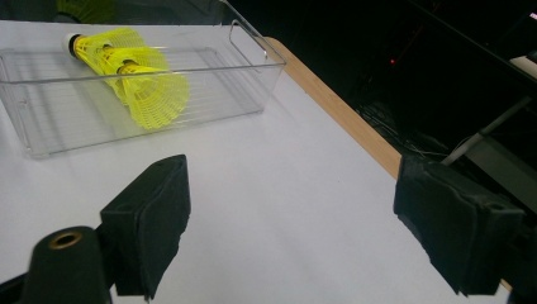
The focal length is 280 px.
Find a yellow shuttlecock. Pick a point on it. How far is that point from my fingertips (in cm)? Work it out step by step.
Where the fingertips would meet: pixel (289, 168), depth ~ 11.2 cm
Yellow shuttlecock: pixel (153, 93), depth ~ 24.0 cm
Forward = object depth - fingertip depth = 24.0 - 11.2 = 12.8 cm
Right of the fingertips ~ -10.9 cm
Down from the fingertips ~ -5.8 cm
Straight-line distance = sqrt(forward**2 + right**2 + down**2) = sqrt(12.8**2 + (-10.9)**2 + (-5.8)**2) = 17.8 cm
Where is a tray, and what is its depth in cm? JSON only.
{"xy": [67, 113], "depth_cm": 20.9}
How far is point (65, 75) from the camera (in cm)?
29.2
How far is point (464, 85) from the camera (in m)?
1.43
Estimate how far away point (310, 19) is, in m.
1.34
